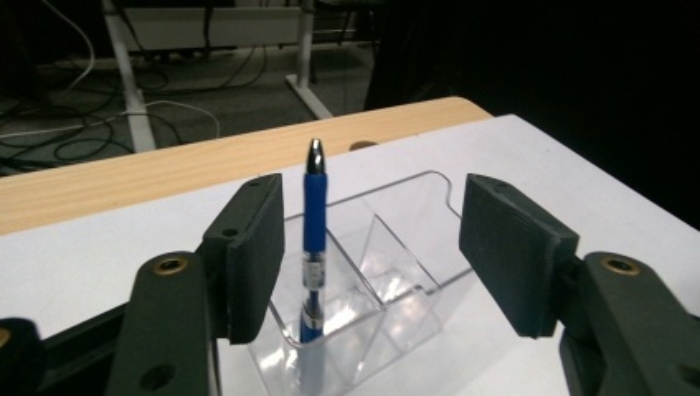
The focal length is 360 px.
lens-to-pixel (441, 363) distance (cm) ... 24
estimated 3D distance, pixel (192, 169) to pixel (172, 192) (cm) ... 4
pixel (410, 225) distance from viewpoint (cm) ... 24
